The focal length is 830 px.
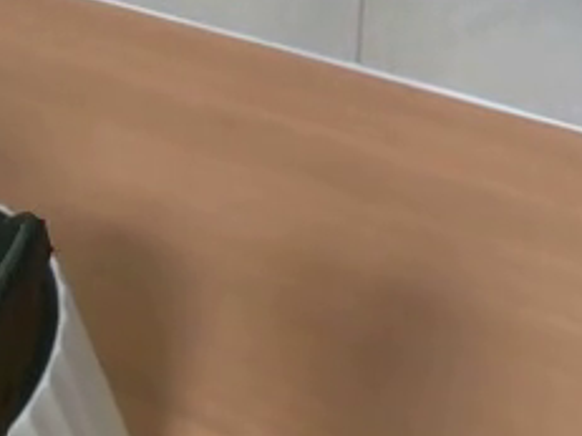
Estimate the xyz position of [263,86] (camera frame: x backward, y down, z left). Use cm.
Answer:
(-67.6, -10.6, 2.2)

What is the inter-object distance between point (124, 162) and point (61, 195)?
0.054 m

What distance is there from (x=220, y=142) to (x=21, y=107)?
0.600 feet

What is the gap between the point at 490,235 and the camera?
0.566 m

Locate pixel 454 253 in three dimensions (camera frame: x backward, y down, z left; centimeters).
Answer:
(-56.3, 2.4, -11.2)

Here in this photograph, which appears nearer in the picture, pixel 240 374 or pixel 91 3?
pixel 240 374

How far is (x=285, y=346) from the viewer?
0.530 m

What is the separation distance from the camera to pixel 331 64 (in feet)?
2.279

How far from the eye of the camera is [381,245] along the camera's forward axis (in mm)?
577

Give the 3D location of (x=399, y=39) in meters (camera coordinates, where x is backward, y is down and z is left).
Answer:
(-0.662, -0.142, -0.086)

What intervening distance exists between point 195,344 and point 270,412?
72 mm

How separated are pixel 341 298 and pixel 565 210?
0.553 ft

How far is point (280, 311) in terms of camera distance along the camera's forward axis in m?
0.549

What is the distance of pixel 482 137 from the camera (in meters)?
0.622

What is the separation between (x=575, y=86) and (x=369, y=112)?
0.156 metres

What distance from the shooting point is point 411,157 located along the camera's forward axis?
0.613 meters

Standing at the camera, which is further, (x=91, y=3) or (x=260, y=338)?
(x=91, y=3)

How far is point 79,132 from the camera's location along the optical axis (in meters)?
0.672

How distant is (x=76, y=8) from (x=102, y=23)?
34 mm

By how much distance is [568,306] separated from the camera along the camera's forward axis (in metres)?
0.530
